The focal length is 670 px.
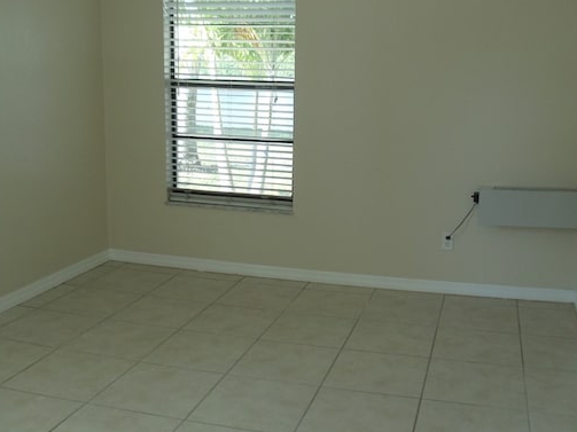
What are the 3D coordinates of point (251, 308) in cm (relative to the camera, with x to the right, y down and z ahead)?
(-22, 56, 400)

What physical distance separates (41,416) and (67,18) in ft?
8.41

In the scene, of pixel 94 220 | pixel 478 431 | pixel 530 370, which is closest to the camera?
pixel 478 431

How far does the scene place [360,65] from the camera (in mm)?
4142

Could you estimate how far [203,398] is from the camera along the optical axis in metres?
2.90

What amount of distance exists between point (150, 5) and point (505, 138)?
8.11 feet

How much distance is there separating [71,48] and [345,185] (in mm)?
1973

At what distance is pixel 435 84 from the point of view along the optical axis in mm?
4053

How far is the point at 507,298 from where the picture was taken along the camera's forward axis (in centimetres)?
419

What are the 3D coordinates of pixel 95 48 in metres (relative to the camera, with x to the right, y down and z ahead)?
(-1.31, -1.14, 4.52)

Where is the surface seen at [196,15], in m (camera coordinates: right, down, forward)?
(-0.61, -1.34, 4.40)

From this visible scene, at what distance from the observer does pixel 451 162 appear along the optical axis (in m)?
4.12

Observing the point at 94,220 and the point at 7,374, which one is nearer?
the point at 7,374

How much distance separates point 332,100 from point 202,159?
1017 millimetres

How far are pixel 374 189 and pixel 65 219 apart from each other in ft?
6.63

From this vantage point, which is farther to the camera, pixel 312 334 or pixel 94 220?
pixel 94 220

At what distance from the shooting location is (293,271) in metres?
4.55

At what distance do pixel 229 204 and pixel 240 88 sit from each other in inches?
31.4

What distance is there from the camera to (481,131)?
4.04m

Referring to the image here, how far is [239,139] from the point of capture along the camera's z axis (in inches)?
177

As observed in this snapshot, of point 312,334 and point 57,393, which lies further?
point 312,334

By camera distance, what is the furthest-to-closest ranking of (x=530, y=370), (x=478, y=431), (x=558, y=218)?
(x=558, y=218) → (x=530, y=370) → (x=478, y=431)

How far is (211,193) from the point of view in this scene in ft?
15.2
